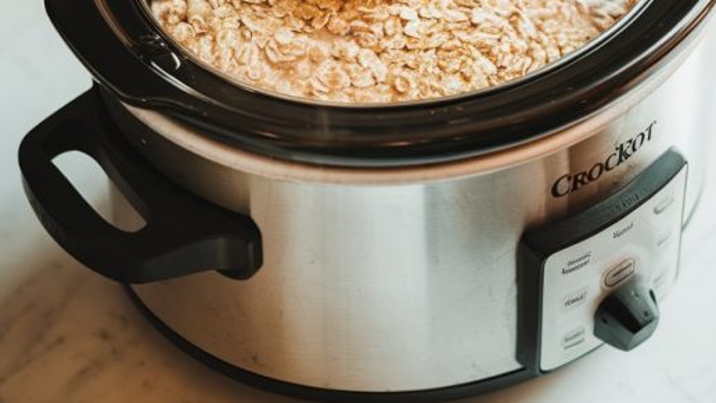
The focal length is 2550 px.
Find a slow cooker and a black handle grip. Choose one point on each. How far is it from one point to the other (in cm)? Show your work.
Slow cooker: pixel (406, 177), depth ≈ 116.7 cm
Black handle grip: pixel (144, 189), depth ≈ 123.9 cm
Difference across the image ≈ 12.7 cm
Depth difference = 123.9 - 116.7 = 7.2 cm
Distance = sqrt(difference across the image^2 + depth difference^2) = sqrt(12.7^2 + 7.2^2) = 14.6 cm
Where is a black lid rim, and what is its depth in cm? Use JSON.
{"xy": [391, 126], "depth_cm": 117.8}
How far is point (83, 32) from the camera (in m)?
1.215
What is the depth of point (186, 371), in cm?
134.2
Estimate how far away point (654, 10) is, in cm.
122.6
